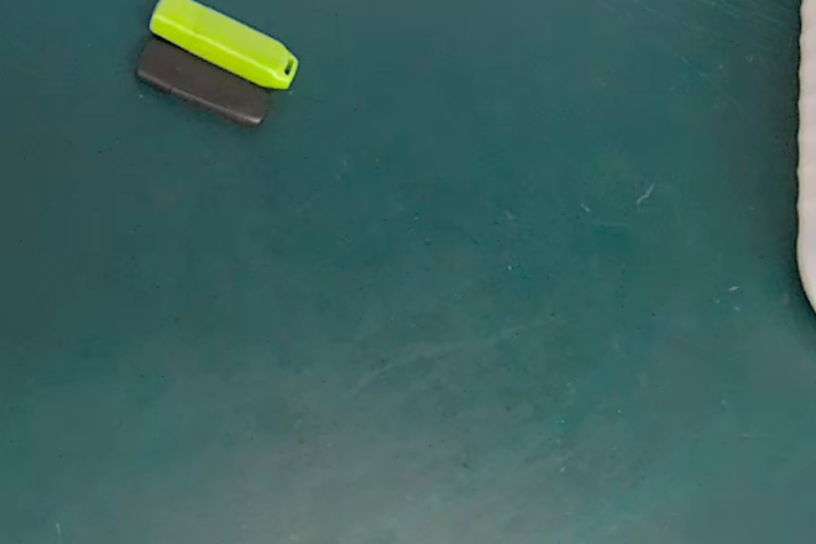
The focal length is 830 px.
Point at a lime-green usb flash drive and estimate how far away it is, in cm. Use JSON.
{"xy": [186, 24], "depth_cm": 30.7}
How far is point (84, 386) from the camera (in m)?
0.286
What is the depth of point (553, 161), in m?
0.341
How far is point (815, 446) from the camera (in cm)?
33.4
